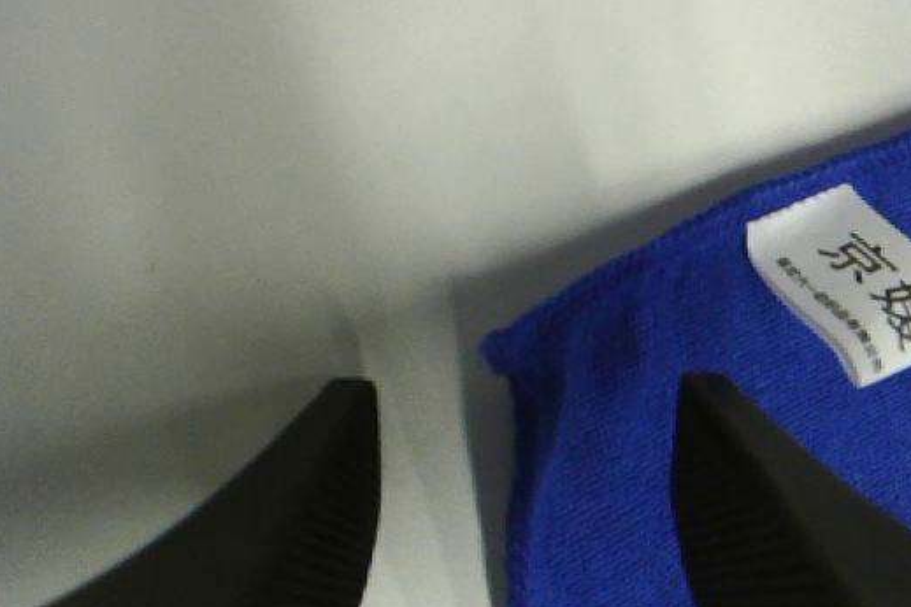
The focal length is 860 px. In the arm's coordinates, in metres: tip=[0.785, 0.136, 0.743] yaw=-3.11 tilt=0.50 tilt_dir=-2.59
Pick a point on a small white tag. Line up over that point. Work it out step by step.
Small white tag: at (834, 260)
Where the gripper would land: (472, 402)
Gap right in the image ≈ 0.063 m
Gap up in the image ≈ 0.021 m
Image right, in the arm's axes = (cos(yaw), sin(yaw)) = (cos(-3.11), sin(-3.11)) = (-1.000, -0.032)
Image up, in the arm's axes = (-sin(yaw), cos(yaw)) = (0.032, -1.000)
Move = gap right × image right + gap up × image up = 0.063 × (-1.000, -0.032) + 0.021 × (0.032, -1.000) = (-0.062, -0.023) m
Target = tip + move = (0.785, 0.136) + (-0.062, -0.023) = (0.723, 0.113) m
Length of the move = √((-0.062)² + (-0.023)²) = 0.066 m
Lined up before the move (within 0.02 m)? 0.066 ≥ 0.02, so no
